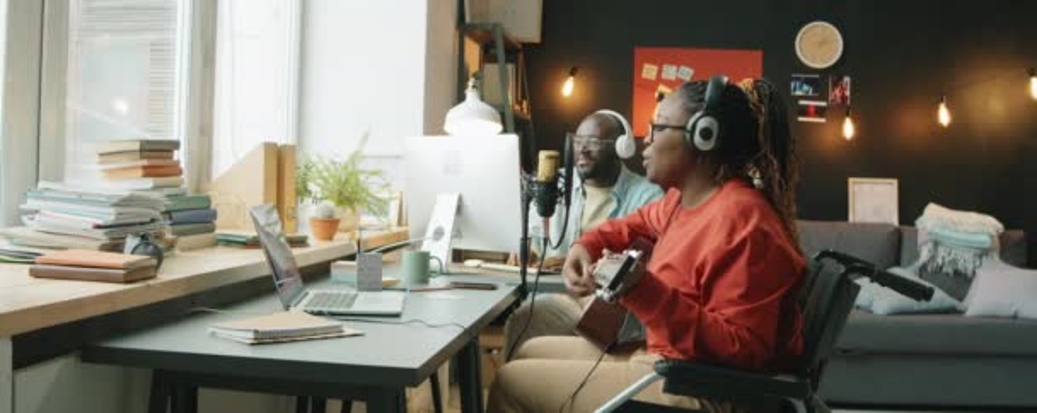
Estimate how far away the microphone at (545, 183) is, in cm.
245.5
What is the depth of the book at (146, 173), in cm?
219.5
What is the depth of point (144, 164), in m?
2.189
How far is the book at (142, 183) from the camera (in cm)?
215.4
